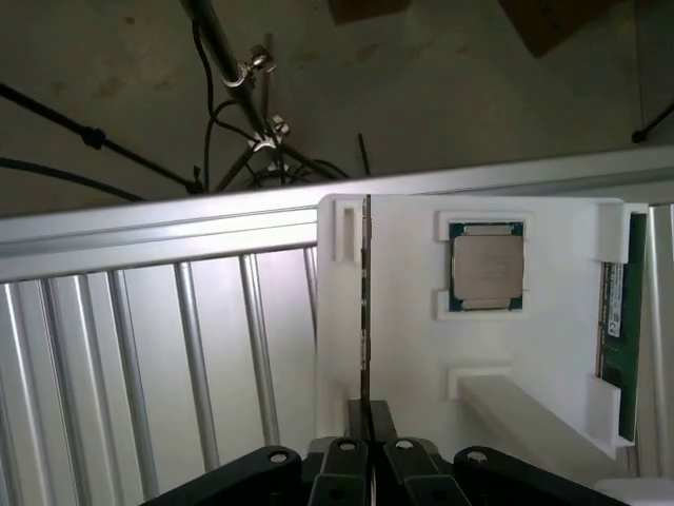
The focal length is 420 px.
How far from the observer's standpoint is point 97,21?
1031 millimetres

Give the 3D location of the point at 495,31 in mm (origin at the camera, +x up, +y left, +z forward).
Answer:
(610, -428, 1104)

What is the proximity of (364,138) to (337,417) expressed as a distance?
924mm

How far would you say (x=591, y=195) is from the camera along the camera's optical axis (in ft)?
0.870

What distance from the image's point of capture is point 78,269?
0.246 m

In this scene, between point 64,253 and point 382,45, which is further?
point 382,45

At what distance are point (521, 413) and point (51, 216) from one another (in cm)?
28.4

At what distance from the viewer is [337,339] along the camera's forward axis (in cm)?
25.0

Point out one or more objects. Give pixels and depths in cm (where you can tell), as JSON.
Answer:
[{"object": "black tripod", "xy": [240, 74], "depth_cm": 41.4}, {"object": "white plastic holder", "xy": [413, 328], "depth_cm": 25.4}, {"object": "long thin dark-green ram stick", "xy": [365, 306]}, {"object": "ribbed silver metal tabletop", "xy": [127, 359], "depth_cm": 25.2}]

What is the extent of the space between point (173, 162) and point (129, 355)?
35.45 inches

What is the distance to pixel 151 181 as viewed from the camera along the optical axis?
1046 millimetres

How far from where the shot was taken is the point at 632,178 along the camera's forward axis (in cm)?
26.7

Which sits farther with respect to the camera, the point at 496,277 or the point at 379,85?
the point at 379,85

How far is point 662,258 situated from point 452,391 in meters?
0.168

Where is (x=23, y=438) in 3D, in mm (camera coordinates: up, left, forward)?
(-110, 191, 250)

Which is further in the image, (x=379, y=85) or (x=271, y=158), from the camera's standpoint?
(x=379, y=85)

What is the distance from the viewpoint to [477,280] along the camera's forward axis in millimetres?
243

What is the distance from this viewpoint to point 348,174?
1.072 m
